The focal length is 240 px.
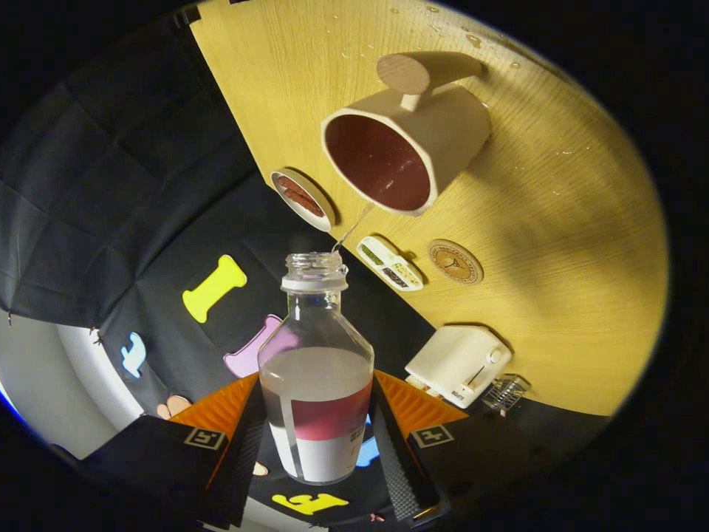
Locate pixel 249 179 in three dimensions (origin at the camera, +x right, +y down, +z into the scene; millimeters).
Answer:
(-447, -444, 935)

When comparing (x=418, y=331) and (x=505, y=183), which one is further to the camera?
(x=418, y=331)

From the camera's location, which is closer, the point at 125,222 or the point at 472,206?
the point at 472,206

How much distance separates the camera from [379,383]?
122 millimetres

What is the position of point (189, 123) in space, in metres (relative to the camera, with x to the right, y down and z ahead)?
(-0.550, -0.594, 0.556)

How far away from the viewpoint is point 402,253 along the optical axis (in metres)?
0.49

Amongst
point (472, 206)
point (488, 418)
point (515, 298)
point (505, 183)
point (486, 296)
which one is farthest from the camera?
point (486, 296)

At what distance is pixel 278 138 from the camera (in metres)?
0.44

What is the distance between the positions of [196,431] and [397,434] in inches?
3.19

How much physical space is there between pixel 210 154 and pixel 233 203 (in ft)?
0.88

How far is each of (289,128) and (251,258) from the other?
1.908 ft

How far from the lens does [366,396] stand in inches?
4.30

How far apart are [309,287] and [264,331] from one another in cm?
74.3

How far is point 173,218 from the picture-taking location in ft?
2.65

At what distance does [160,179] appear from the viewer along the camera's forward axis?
2.097 feet

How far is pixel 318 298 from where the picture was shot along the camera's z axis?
110 mm

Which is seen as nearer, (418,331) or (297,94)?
(297,94)

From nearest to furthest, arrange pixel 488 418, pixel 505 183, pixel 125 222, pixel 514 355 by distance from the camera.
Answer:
pixel 488 418 < pixel 505 183 < pixel 514 355 < pixel 125 222

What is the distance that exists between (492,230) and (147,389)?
1394mm

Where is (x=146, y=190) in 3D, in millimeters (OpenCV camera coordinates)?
(-764, -347, 617)

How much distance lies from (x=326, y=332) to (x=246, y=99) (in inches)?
21.32

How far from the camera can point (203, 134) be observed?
25.23 inches

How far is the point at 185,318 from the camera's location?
76.4cm
